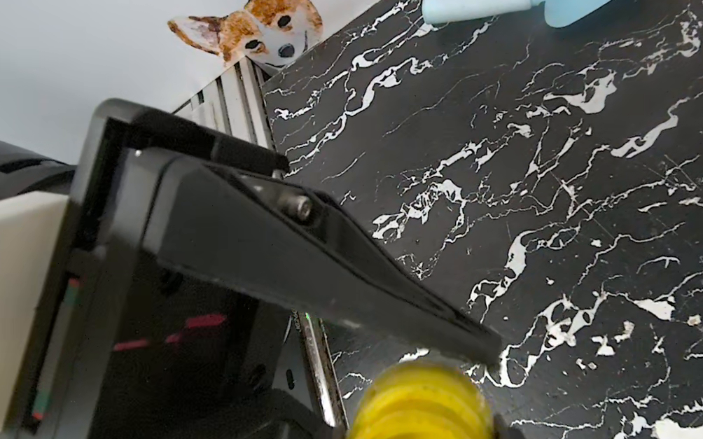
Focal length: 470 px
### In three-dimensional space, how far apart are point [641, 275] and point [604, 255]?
2.6 cm

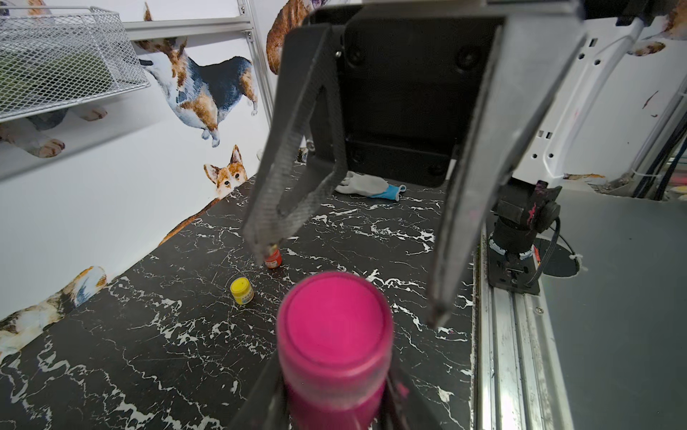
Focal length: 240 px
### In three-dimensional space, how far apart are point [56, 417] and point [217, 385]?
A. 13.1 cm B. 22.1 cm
B.

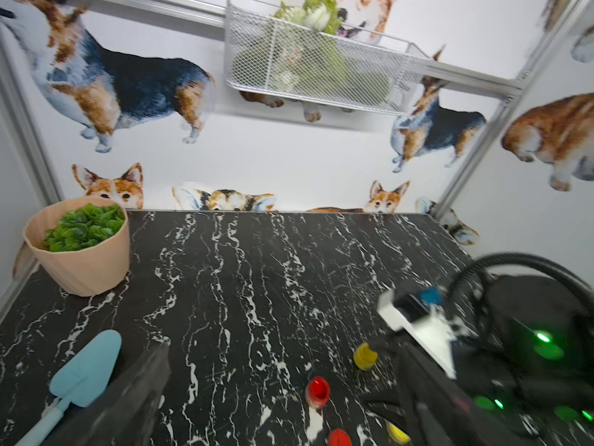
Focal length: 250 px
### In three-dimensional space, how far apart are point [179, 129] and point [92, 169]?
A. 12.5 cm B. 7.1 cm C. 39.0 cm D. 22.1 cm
D.

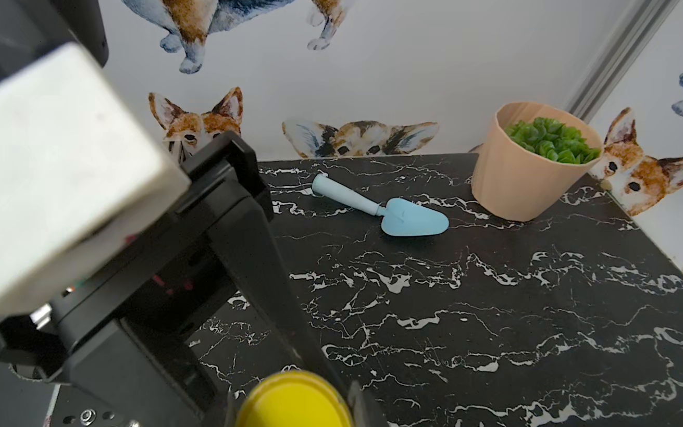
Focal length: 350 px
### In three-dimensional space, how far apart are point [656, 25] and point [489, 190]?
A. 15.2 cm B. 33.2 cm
B.

